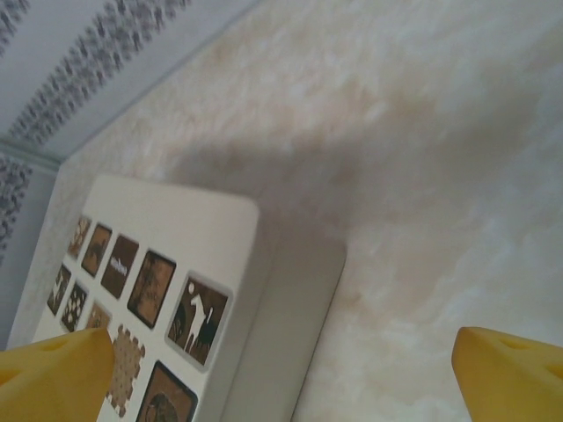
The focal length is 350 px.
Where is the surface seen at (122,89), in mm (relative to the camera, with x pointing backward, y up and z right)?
(-599, 219, -277)

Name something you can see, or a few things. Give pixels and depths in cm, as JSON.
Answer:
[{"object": "cream box", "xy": [176, 237], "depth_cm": 20.3}]

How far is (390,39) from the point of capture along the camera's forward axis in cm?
25.5

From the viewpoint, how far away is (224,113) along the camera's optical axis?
37.6 cm

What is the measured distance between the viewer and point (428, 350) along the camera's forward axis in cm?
17.6

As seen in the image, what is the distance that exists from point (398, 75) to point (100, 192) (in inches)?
10.40

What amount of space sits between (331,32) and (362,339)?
25.3cm

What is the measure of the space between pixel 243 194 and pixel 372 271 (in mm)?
146

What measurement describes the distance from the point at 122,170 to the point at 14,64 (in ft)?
0.888

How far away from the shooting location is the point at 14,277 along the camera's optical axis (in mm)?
720

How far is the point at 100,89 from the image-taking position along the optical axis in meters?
0.603

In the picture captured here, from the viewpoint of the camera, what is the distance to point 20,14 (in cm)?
47.5

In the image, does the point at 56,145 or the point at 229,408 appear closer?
the point at 229,408

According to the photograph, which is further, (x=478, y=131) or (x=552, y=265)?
(x=478, y=131)

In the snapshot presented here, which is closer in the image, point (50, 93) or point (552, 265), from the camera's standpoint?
point (552, 265)

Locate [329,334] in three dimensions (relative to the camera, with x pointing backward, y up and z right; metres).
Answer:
(-0.215, -0.074, 0.030)

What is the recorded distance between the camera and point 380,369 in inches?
7.41

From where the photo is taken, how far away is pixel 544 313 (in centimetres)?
15.0
